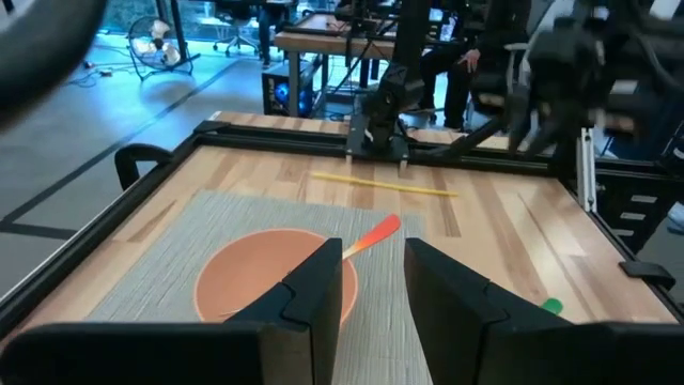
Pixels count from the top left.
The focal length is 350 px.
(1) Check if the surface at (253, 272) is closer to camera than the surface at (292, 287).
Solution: Nope
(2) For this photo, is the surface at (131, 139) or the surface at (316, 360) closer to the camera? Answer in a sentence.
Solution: The nearer one is the surface at (316, 360).
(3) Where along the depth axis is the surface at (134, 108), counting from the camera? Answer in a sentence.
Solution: It's 299.2 cm away.
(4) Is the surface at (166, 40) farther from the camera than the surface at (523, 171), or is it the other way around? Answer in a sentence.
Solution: The surface at (166, 40) is further.
